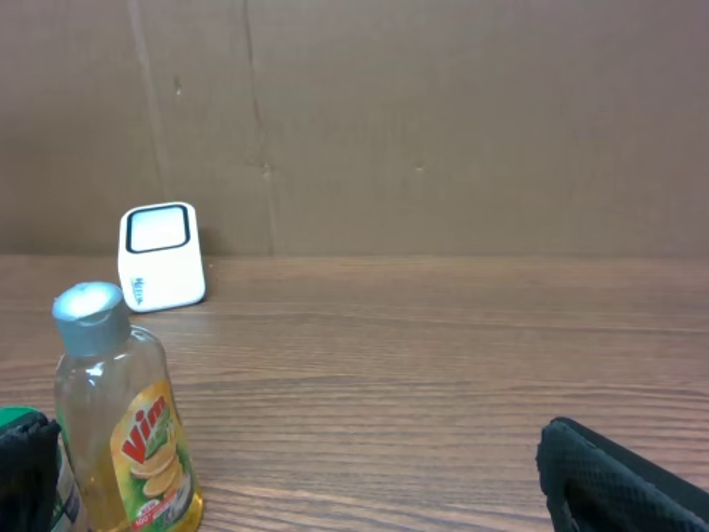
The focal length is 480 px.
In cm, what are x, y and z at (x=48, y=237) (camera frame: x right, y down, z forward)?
(-47.1, -4.4, 69.1)

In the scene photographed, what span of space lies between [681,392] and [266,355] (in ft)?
1.10

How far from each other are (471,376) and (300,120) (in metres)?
0.36

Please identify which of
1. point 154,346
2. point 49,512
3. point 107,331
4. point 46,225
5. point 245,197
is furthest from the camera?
point 46,225

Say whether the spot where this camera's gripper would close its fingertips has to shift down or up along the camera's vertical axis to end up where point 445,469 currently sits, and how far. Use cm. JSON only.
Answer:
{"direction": "down", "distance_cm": 9.9}

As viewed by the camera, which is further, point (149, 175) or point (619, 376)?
point (149, 175)

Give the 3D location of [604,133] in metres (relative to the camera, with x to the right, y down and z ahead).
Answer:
(0.274, -0.146, 0.551)

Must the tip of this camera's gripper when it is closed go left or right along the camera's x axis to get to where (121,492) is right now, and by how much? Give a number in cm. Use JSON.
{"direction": "left", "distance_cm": 10.8}

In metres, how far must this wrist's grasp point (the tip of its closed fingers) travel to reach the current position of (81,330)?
0.15

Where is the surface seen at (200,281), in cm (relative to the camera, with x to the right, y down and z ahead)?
(-17.4, 1.7, 52.5)

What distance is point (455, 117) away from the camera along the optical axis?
0.56 metres

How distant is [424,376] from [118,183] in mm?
495

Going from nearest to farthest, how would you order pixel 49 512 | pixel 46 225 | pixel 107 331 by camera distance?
pixel 49 512 < pixel 107 331 < pixel 46 225

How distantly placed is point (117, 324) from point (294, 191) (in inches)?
16.68

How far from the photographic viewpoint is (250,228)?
2.114 feet

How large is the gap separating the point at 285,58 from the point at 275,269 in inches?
10.02

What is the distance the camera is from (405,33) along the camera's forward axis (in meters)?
0.53

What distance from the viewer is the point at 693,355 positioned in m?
0.43

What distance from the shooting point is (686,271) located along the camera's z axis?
0.57m

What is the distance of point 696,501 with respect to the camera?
6.7 centimetres

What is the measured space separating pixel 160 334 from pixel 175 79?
0.32 metres

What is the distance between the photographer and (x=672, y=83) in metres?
0.53

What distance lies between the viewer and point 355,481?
31.2 cm

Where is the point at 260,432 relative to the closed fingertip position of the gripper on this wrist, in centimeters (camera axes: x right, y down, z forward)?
(-6.2, 9.0, 25.8)

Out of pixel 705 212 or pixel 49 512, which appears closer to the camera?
pixel 49 512

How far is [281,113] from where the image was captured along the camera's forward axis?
1.886 feet

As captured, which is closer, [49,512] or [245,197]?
[49,512]
